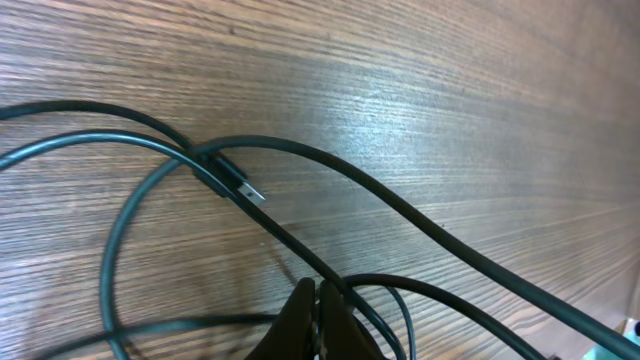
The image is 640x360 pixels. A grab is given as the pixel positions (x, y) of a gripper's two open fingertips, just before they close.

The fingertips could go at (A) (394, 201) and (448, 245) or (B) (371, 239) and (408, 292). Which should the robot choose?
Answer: A

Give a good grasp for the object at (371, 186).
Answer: [[386, 272], [429, 189]]

